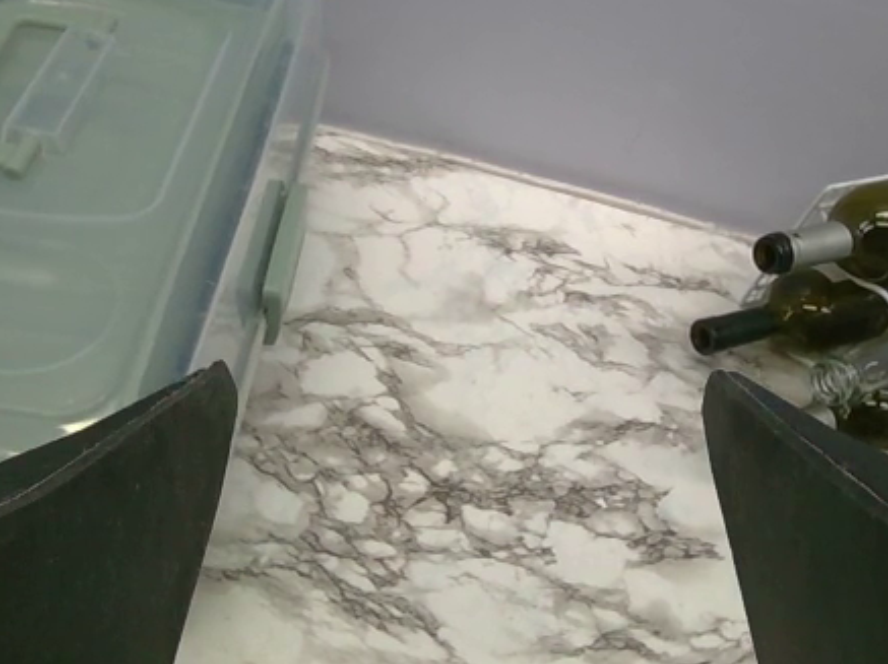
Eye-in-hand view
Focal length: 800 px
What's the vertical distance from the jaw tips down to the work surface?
36.2 cm
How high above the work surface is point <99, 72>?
21.1 cm
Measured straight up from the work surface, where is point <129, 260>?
20.6 cm
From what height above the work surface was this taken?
48.7 cm
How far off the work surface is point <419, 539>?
0.0 cm
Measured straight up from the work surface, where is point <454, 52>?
10.1 cm
